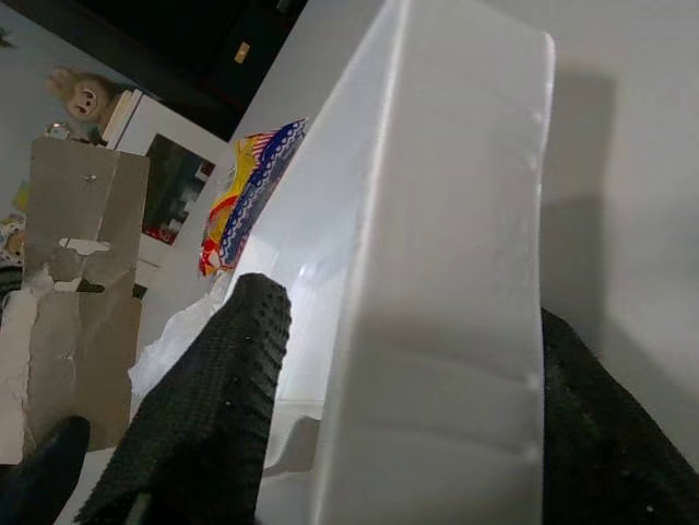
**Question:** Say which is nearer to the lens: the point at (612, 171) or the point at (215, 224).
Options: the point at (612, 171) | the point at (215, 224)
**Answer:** the point at (612, 171)

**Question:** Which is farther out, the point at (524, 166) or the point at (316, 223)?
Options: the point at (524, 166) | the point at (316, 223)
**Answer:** the point at (316, 223)

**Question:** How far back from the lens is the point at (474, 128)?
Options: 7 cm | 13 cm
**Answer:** 7 cm

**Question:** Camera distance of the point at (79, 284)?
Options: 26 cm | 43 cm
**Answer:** 26 cm

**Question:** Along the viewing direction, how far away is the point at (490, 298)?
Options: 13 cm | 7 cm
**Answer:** 7 cm

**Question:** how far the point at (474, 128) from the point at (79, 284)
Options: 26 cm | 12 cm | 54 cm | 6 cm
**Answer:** 26 cm

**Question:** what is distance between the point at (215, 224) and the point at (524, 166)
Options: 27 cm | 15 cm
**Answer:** 27 cm

